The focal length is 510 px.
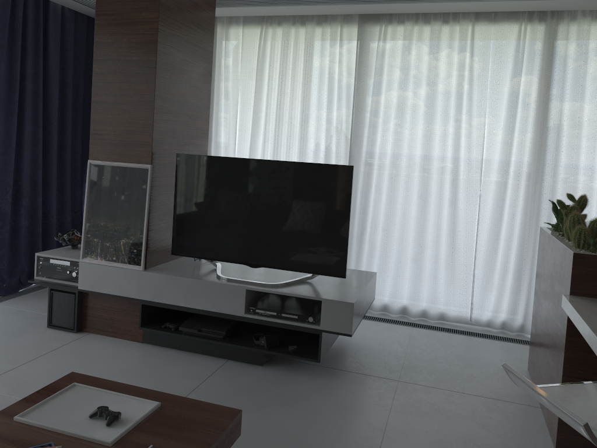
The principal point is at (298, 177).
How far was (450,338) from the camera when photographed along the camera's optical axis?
3.95 meters

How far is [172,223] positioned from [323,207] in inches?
46.8

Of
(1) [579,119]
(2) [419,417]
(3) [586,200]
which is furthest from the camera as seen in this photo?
(1) [579,119]

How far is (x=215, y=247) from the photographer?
3.46m

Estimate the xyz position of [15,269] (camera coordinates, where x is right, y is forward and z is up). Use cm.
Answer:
(-248, 451, -80)

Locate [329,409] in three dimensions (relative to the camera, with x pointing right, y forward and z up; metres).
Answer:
(0.16, 2.73, -1.23)

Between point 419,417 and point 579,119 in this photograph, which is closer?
point 419,417

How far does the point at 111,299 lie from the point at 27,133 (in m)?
1.87

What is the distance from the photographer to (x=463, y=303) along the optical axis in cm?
427

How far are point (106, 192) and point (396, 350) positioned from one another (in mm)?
2294

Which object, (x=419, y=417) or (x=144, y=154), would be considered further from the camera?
(x=144, y=154)

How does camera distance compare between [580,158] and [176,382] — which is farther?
[580,158]

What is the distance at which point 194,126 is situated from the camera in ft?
12.9

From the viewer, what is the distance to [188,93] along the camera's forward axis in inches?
149

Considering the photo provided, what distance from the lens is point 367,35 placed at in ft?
14.6

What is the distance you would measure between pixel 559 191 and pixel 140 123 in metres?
3.21

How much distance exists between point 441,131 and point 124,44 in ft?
8.39

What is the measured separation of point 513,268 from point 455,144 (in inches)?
43.6

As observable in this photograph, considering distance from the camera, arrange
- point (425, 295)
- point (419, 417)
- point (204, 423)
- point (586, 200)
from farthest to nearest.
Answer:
point (425, 295), point (586, 200), point (419, 417), point (204, 423)

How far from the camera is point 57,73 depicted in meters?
4.72

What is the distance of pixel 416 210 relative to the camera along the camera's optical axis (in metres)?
4.39

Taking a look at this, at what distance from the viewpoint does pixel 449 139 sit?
4.29 metres

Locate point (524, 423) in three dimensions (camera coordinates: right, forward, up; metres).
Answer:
(1.19, 2.72, -1.30)
